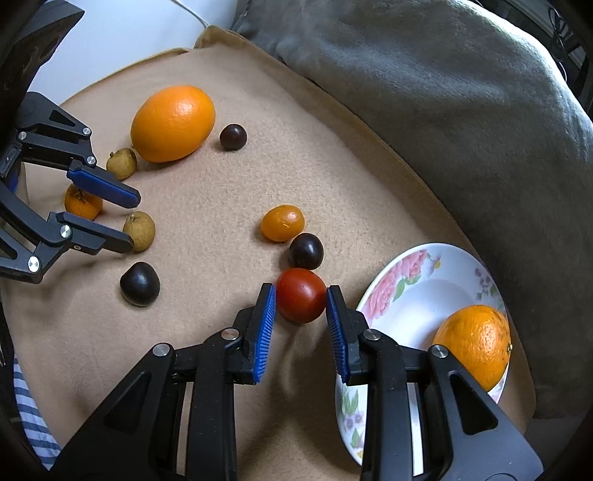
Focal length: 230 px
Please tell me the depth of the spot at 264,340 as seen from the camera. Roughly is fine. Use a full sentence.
The scene depth at the spot at 264,340 is 83 millimetres.
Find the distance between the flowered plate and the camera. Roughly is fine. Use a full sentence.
In this image, the depth of the flowered plate is roughly 137 millimetres.
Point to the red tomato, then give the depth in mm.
301,295, 117 millimetres
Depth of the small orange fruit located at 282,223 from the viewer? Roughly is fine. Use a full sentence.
The estimated depth of the small orange fruit located at 282,223 from the camera is 144 millimetres.
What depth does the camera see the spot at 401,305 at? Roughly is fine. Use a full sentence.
The estimated depth of the spot at 401,305 from the camera is 140 millimetres.
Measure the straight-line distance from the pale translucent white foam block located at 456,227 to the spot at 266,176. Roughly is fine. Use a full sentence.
I can't answer that: there isn't a pale translucent white foam block in the photo.
